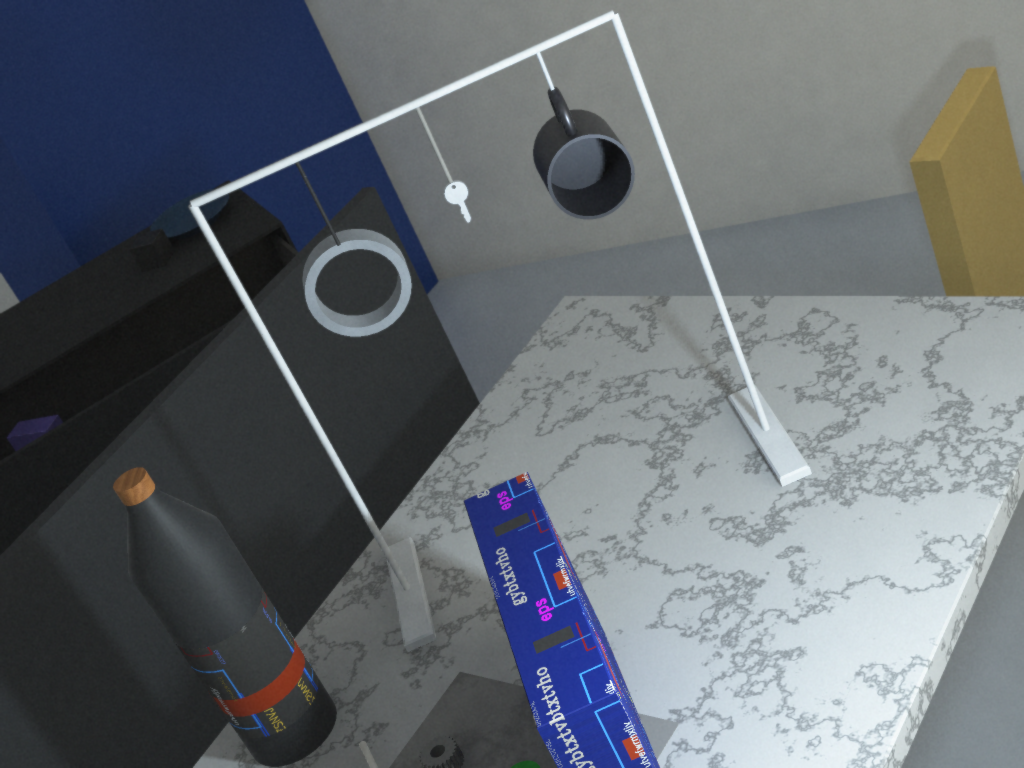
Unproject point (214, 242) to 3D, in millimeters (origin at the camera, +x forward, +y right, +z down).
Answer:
(1331, -251, -119)

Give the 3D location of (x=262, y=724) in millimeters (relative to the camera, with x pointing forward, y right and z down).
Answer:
(1396, -221, 301)

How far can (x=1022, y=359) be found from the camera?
1494 millimetres

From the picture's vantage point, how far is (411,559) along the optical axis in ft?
5.191

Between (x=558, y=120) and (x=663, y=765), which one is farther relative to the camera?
(x=558, y=120)

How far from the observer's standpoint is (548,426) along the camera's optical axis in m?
1.702

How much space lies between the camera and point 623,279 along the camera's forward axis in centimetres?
368.4

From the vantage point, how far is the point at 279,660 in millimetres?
1383

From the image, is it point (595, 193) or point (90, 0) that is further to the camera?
point (90, 0)

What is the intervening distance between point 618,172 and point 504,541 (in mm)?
351

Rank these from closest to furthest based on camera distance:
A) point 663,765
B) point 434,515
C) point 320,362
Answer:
point 663,765
point 434,515
point 320,362

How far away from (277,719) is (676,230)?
251.3 centimetres

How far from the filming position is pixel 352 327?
1.398m

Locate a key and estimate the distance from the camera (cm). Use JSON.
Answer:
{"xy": [458, 196], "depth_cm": 135.3}

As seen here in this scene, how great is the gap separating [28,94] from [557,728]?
232.8 centimetres

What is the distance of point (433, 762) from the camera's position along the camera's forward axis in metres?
1.330

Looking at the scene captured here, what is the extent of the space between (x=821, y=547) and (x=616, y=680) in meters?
0.303

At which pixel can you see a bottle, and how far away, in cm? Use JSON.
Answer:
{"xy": [224, 624], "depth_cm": 133.8}

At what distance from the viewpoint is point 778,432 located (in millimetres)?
1524
